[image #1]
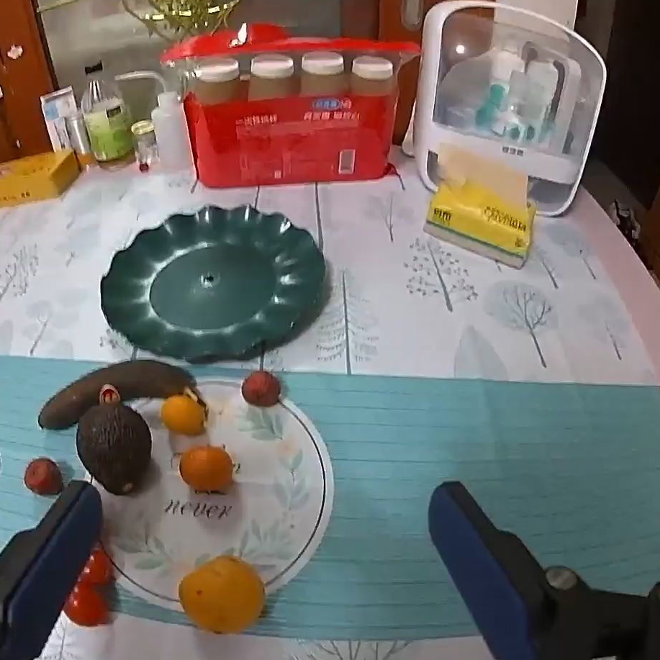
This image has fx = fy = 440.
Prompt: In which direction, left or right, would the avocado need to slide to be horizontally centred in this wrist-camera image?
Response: right

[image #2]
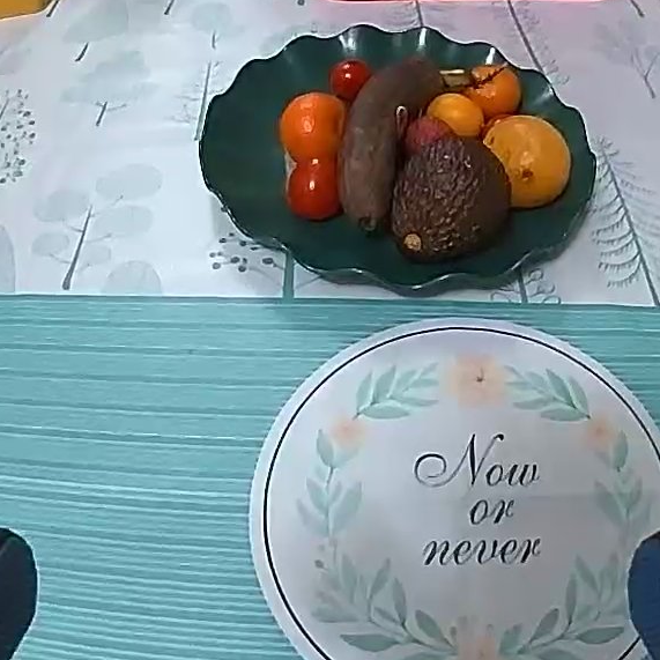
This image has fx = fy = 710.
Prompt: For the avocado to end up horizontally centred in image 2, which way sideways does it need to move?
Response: left

